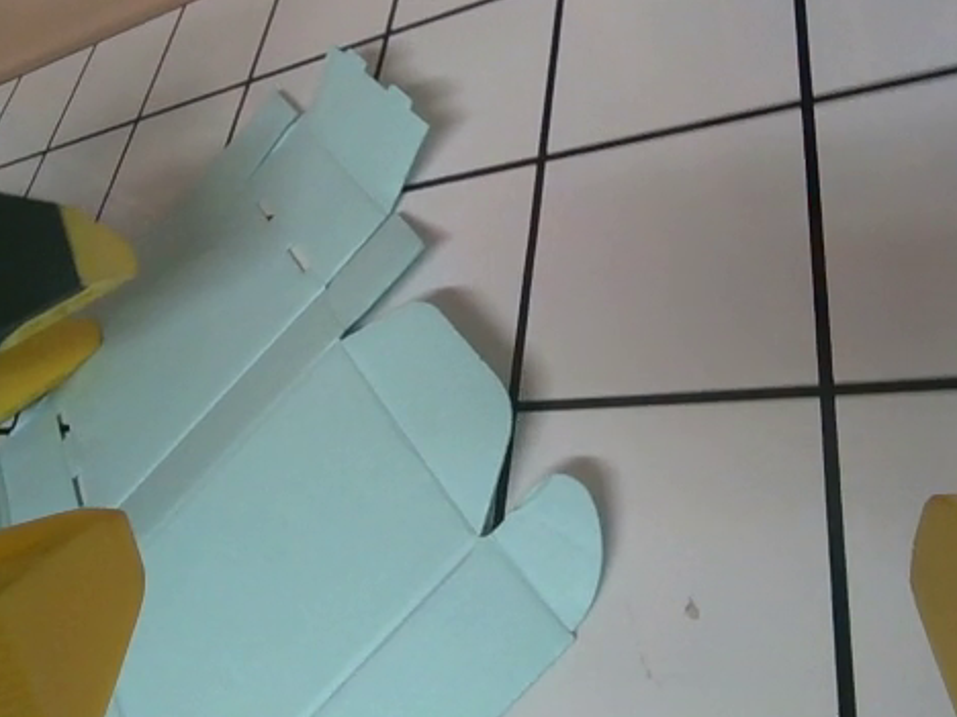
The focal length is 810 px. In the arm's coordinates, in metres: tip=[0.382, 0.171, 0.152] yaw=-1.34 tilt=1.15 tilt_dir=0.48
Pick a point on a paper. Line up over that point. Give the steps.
Paper: pixel (291, 497)
Spot straight below the gripper: (806, 686)
Error right in the picture ≈ -0.170 m
Error up in the picture ≈ 0.075 m
Picture right, in the arm's axes = (cos(yaw), sin(yaw)) = (cos(-1.34), sin(-1.34)) = (0.229, -0.973)
Picture up, in the arm's axes = (-sin(yaw), cos(yaw)) = (0.973, 0.229)
Move = error right * picture right + error up * picture up = -0.170 * (0.229, -0.973) + 0.075 * (0.973, 0.229) = (0.034, 0.183) m
Goal = tip + move = (0.382, 0.171) + (0.034, 0.183) = (0.416, 0.354) m
Length of the move = sqrt(0.034^2 + 0.183^2) = 0.186 m
Lined up before moving (within 0.02 m)? 0.186 >= 0.02, so no
